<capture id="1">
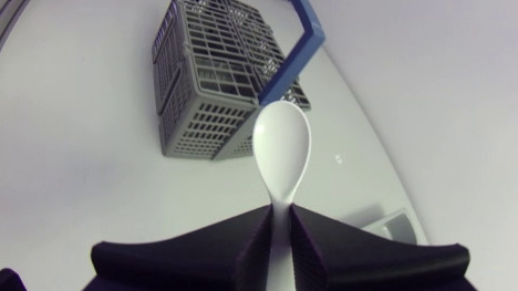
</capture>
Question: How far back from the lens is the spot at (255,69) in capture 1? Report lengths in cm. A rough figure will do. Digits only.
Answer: 27

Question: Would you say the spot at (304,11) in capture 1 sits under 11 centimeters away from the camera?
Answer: no

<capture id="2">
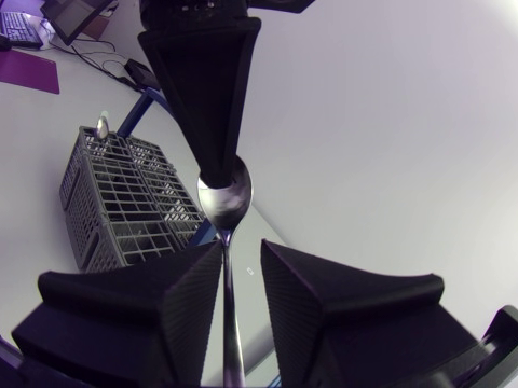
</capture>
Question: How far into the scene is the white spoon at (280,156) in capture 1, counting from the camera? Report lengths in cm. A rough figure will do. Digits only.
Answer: 11

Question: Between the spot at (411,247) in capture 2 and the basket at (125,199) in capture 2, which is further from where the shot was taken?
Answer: spot at (411,247) in capture 2

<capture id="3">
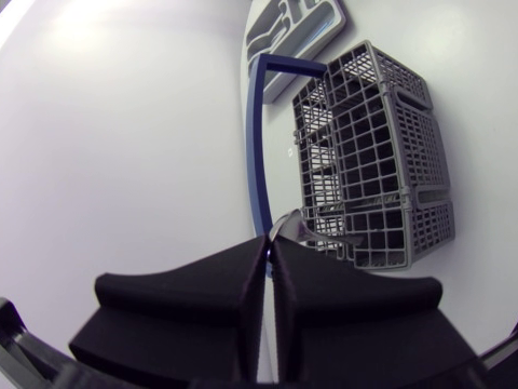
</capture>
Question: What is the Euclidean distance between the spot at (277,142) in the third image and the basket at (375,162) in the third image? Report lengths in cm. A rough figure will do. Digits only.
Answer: 43

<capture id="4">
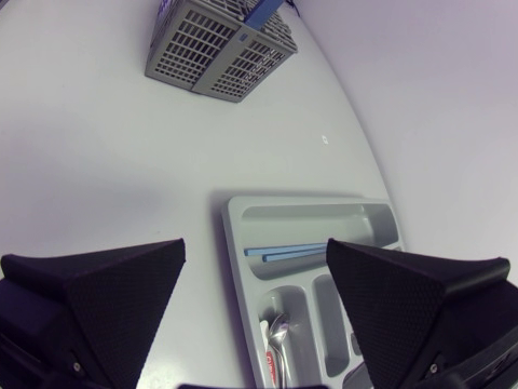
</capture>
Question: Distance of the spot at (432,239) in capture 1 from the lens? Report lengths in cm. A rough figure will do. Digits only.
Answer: 55

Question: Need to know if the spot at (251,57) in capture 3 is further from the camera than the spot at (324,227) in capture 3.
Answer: yes

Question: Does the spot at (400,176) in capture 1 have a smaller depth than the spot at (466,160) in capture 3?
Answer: no

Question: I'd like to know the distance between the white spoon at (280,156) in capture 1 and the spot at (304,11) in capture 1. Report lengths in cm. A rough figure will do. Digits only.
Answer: 15

